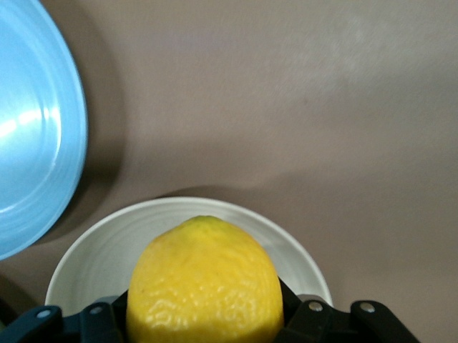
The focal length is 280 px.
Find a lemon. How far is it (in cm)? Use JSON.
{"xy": [205, 284], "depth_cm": 9.7}
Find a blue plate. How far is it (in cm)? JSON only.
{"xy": [44, 119], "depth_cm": 18.7}
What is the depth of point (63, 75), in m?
0.179
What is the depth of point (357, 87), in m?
0.186
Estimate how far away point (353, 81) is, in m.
0.185
